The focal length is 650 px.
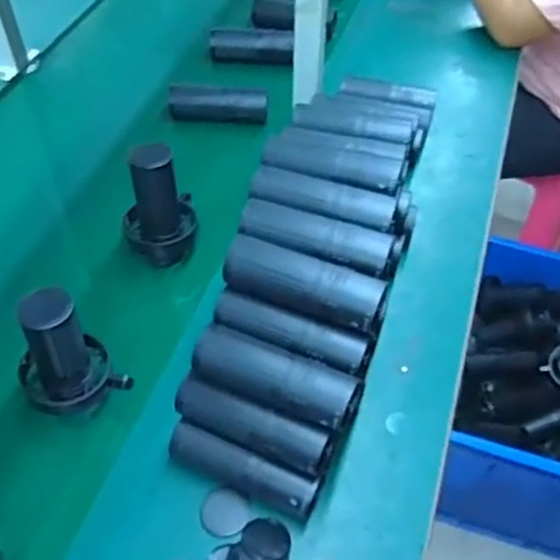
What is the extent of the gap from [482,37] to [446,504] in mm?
973

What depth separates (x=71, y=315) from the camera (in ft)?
2.18

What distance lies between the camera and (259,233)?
695mm

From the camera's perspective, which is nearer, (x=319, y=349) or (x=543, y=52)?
(x=319, y=349)

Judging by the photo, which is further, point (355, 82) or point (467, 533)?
point (467, 533)

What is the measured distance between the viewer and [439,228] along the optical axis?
97.7cm

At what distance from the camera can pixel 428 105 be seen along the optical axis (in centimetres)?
107.9

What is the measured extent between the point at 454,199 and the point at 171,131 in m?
0.48

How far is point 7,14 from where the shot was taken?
1.14 meters

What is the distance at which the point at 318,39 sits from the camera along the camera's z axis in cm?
95.9

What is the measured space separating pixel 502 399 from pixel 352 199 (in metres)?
0.79

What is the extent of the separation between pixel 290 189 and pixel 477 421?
2.503ft

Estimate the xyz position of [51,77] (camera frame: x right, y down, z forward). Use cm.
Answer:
(-44.4, -39.3, 130.8)

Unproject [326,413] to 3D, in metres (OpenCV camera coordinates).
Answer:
(0.045, 0.127, 0.615)

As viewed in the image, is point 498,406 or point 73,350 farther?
point 498,406

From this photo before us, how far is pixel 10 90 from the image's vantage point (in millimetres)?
1225

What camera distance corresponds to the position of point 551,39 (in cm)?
131.5

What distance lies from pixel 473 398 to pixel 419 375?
558 mm

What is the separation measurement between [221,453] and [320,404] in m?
0.14

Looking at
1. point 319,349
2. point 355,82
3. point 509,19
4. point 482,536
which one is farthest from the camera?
point 482,536

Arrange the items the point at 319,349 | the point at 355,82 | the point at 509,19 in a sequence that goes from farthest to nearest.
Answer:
the point at 509,19, the point at 355,82, the point at 319,349

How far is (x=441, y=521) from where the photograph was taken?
1.39 m

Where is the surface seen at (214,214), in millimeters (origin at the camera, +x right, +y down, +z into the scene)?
(-115, -115, 1160)
